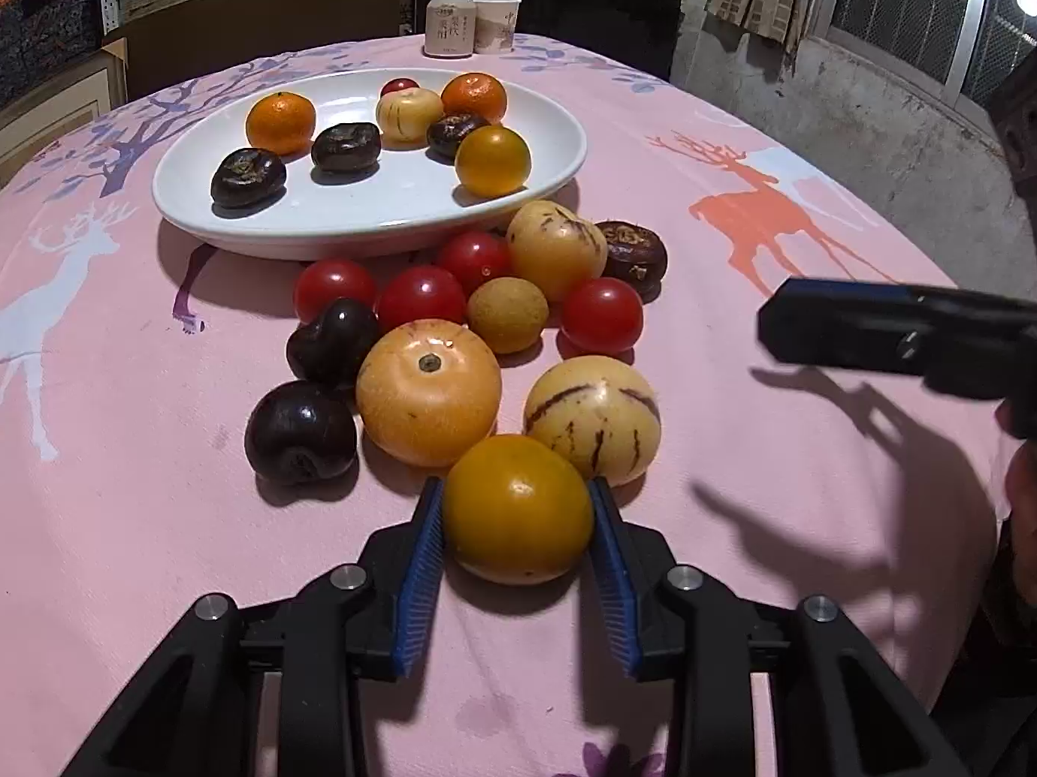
1. how wide the orange-yellow fruit at [515, 504] is, in cm? Roughly is fine. Leave out the unit.
4
2. What's the straight distance from the dark wrinkled fruit at [302, 437] over to the orange-yellow fruit at [515, 504], in cm? Roughly is fine. Leave out the unit.
6
3. Tell me the distance between the camera and the orange-yellow fruit at [515, 504]. In cm, please. Roughly is fine. Leave out the unit.
10
4. Depth to the orange at [473, 91], please. In cm, please. Roughly is fine. Leave out the unit.
26
